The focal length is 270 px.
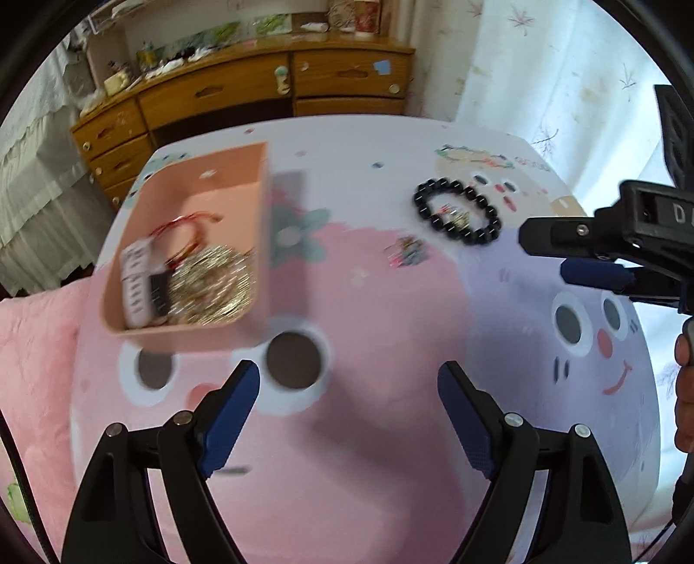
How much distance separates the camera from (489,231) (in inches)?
8.60

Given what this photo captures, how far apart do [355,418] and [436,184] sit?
0.23 metres

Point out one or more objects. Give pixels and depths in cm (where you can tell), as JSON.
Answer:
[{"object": "red cord bracelet", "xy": [182, 226]}, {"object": "wooden dresser", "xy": [260, 96], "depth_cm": 58.5}, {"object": "small colourful trinket", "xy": [408, 254], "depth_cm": 21.4}, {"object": "pink box", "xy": [243, 187], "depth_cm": 24.5}, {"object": "black bead bracelet", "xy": [458, 213]}, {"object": "pink blanket", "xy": [35, 347]}]

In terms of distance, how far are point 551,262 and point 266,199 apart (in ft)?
0.95

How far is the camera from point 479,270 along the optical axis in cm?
21.0

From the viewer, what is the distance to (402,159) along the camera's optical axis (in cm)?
28.1

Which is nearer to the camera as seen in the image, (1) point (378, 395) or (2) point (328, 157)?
(1) point (378, 395)

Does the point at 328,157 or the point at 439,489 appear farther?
the point at 328,157

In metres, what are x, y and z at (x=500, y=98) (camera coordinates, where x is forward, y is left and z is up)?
(0.348, -0.301, 0.381)

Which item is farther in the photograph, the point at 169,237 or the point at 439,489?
the point at 169,237

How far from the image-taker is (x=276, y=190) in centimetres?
24.7

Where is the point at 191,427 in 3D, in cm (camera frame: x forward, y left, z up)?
(6.5, 4.8, -4.1)

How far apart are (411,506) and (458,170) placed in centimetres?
33.8

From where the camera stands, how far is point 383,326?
0.603 ft

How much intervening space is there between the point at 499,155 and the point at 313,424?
41.7 centimetres

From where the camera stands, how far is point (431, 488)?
0.13m

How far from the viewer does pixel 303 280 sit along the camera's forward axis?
199 millimetres

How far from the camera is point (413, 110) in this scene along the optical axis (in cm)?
65.3
